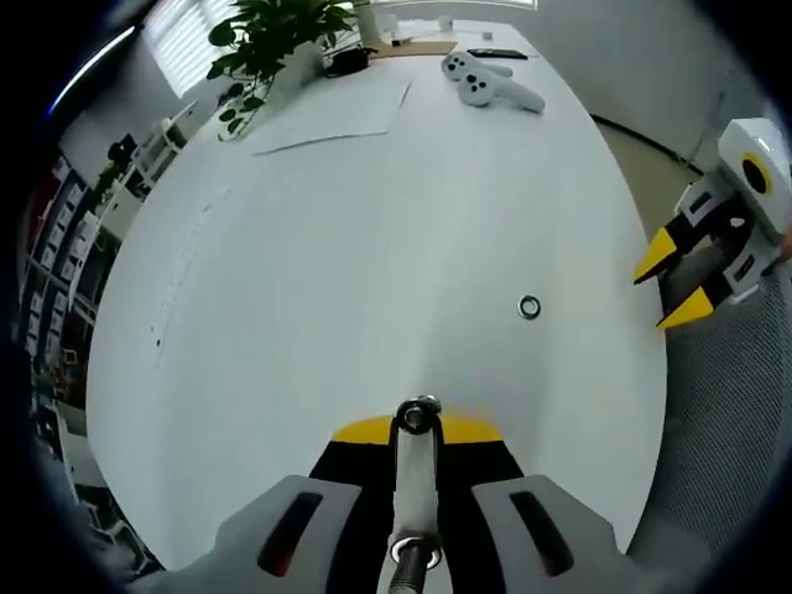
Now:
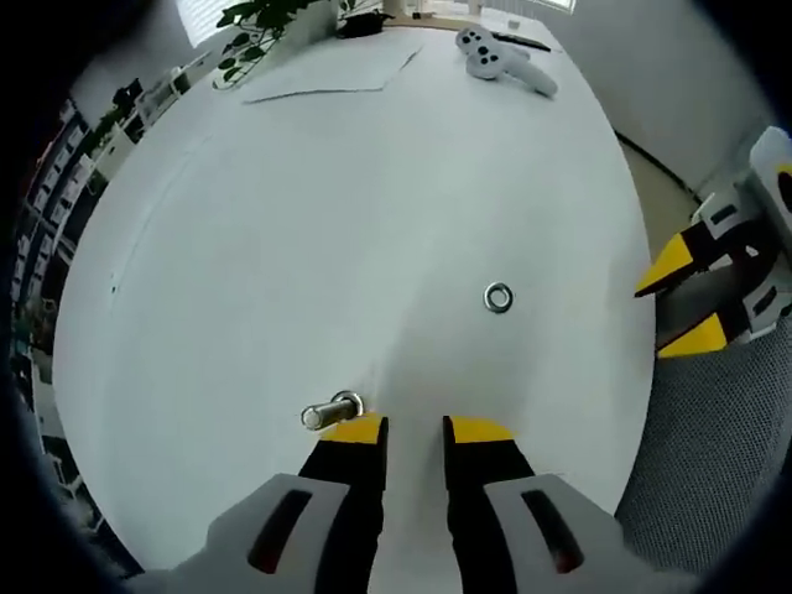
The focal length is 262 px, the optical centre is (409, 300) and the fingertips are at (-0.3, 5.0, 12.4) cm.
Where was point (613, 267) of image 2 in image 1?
[614, 259]
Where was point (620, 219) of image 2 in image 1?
[615, 214]
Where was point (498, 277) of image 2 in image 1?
[524, 289]
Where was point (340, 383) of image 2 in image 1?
[394, 398]
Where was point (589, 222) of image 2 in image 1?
[589, 225]
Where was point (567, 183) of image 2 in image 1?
[566, 195]
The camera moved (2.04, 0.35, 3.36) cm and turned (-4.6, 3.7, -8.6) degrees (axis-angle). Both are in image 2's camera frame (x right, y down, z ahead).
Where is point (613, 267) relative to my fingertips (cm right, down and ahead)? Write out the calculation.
Same point in image 1: (614, 259)
Lens distortion: too large to triangulate
Depth ≈ 16.6 cm
Right of the camera ≈ 16.7 cm
Down from the camera ≈ -2.7 cm
From the fingertips = (right, down, depth) − fingertips = (16.7, -2.7, 16.6) − (-0.3, 5.0, 12.4) = (17.0, -7.7, 4.2) cm
Would closing now pinch that exact spot? no
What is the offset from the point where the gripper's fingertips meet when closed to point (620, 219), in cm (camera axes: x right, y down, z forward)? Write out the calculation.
Same point in image 1: (615, 214)
Lens distortion: too large to triangulate
Depth ≈ 18.1 cm
Right of the camera ≈ 20.2 cm
Down from the camera ≈ -7.8 cm
From the fingertips = (right, down, depth) − fingertips = (20.2, -7.8, 18.1) − (-0.3, 5.0, 12.4) = (20.5, -12.8, 5.7) cm
Would closing now pinch that exact spot? no
